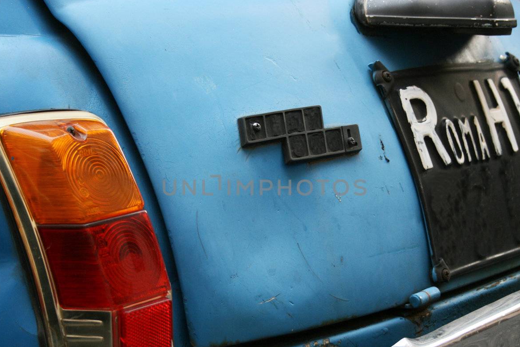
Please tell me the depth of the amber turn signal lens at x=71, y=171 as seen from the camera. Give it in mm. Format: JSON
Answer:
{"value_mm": 742}
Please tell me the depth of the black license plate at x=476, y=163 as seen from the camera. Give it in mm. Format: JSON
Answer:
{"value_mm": 953}
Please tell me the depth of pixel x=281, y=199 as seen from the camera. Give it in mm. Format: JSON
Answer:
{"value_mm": 841}
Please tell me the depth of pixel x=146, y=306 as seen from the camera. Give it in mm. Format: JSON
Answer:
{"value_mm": 761}
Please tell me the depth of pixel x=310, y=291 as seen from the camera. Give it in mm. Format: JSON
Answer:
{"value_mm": 834}
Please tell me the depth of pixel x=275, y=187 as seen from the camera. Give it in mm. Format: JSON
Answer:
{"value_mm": 841}
